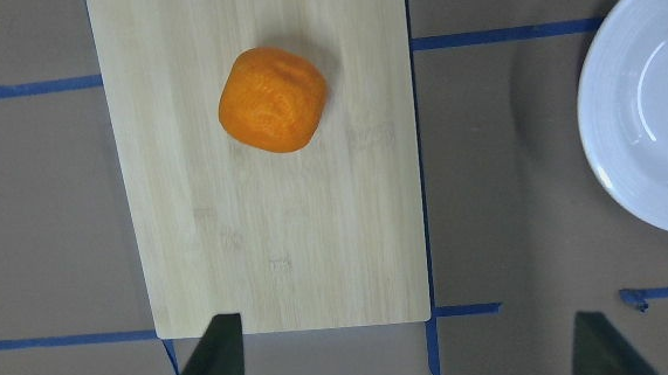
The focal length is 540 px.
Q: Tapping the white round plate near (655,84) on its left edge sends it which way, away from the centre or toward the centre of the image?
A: Away from the centre.
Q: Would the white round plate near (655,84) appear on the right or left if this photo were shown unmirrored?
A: Right.
